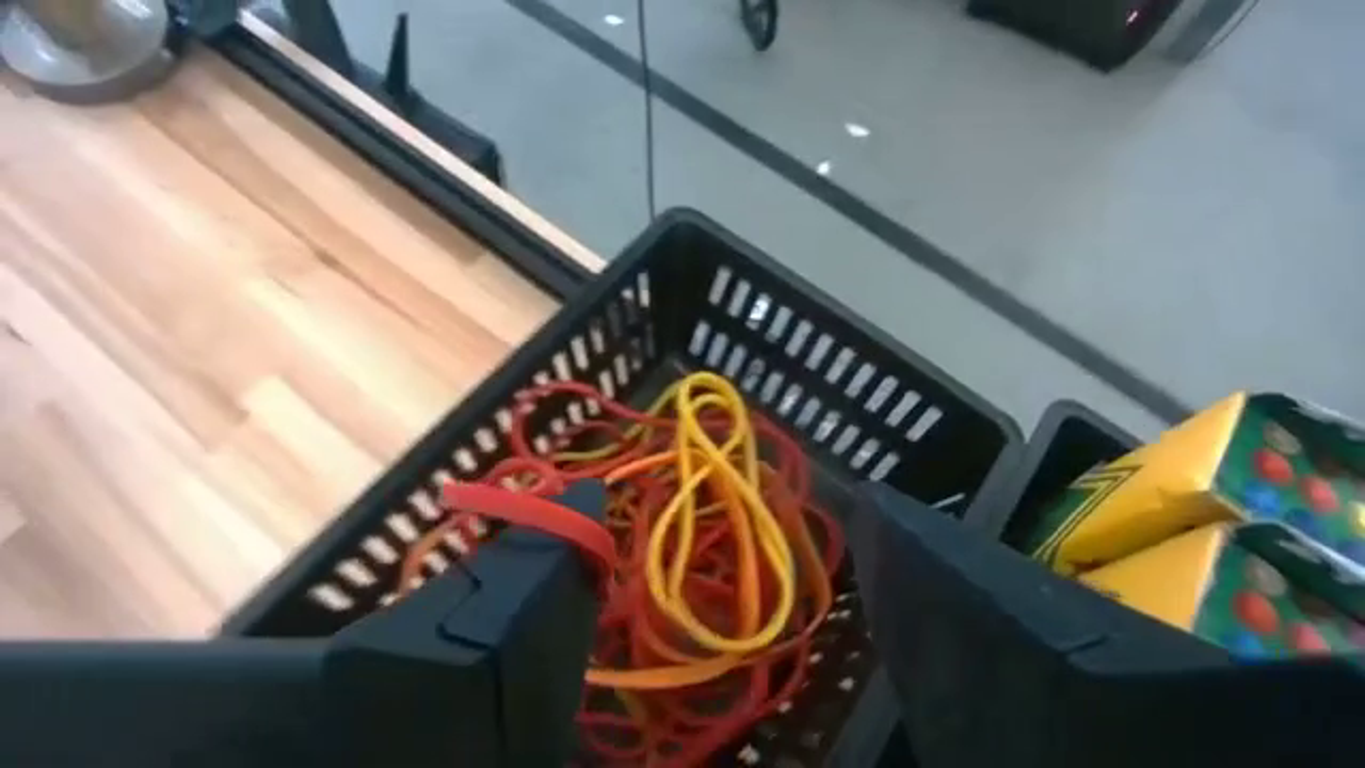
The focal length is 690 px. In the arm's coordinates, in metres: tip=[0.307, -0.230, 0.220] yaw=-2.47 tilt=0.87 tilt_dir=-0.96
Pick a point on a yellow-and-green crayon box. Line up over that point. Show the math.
Yellow-and-green crayon box: pixel (1263, 457)
Going straight down, the gripper lands at: (693, 608)
Error right in the image ≈ 0.095 m
Error up in the image ≈ 0.012 m
Image right, in the arm's axes = (cos(yaw), sin(yaw)) = (cos(-2.47), sin(-2.47)) = (-0.783, -0.622)
Image up, in the arm's axes = (-sin(yaw), cos(yaw)) = (0.622, -0.783)
Move = error right * image right + error up * image up = 0.095 * (-0.783, -0.622) + 0.012 * (0.622, -0.783) = (-0.067, -0.068) m
Target = tip + move = (0.307, -0.230) + (-0.067, -0.068) = (0.240, -0.298) m
Length of the move = sqrt((-0.067)^2 + (-0.068)^2) = 0.095 m
Lined up before the move (within 0.02 m)? 0.095 >= 0.02, so no
